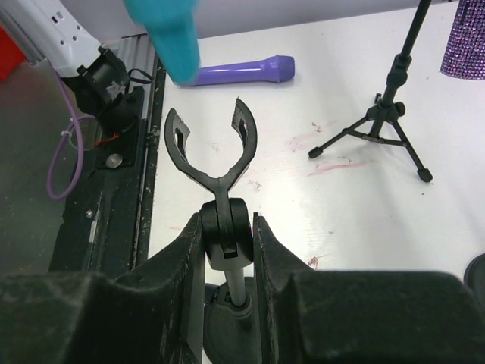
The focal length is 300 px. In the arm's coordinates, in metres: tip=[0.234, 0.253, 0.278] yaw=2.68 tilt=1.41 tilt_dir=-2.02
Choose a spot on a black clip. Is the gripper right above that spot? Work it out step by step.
Black clip: at (226, 230)
Where the gripper would land: (232, 222)
Offset right in the image: about 0.000 m
Offset up in the image: about -0.010 m
Image right, in the arm's axes = (cos(yaw), sin(yaw)) = (cos(2.68), sin(2.68)) = (-0.895, 0.445)
Image up, in the arm's axes = (-sin(yaw), cos(yaw)) = (-0.445, -0.895)
Move = offset right * image right + offset up * image up = 0.000 * (-0.895, 0.445) + (-0.010) * (-0.445, -0.895) = (0.004, 0.009) m
Goal = tip + move = (0.234, 0.253) + (0.004, 0.009) = (0.238, 0.262) m
Distance to move = sqrt(0.004^2 + 0.009^2) = 0.010 m
Lined up (within 0.02 m)? 0.010 < 0.02, so yes
